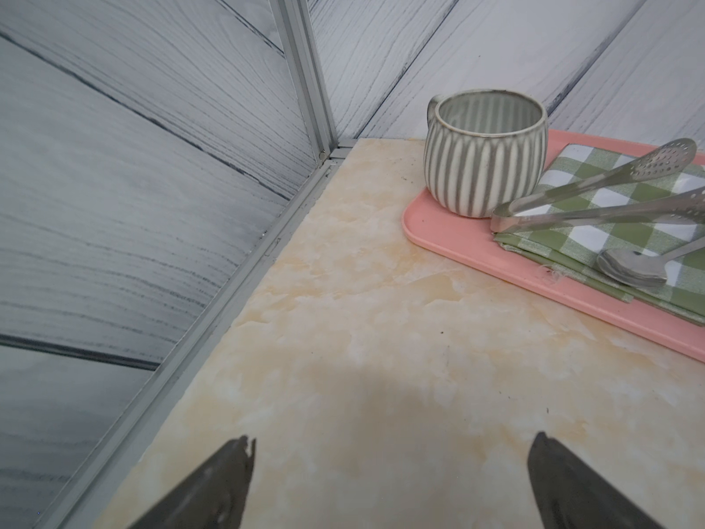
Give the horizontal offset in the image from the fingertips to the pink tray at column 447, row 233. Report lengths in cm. 5.6 cm right
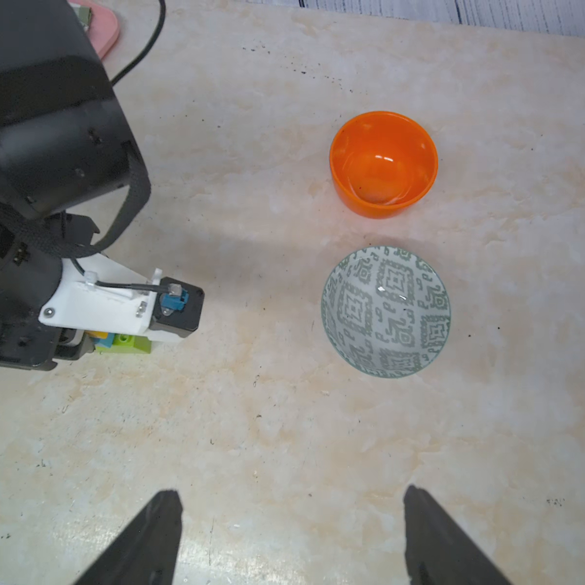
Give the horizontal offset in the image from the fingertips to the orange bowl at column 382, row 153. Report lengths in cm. 9.4 cm right
